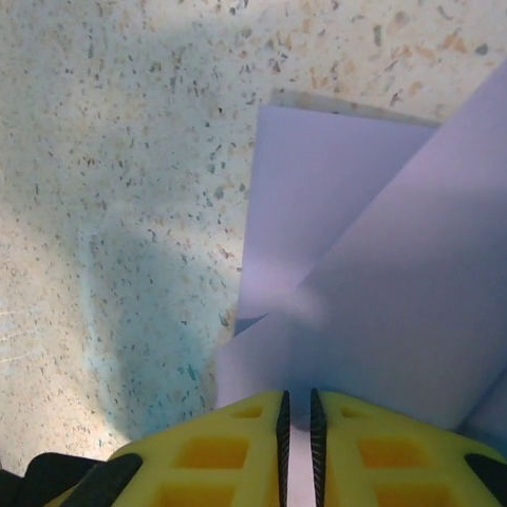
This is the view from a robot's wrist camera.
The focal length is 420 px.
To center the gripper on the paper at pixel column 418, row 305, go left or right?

Right.

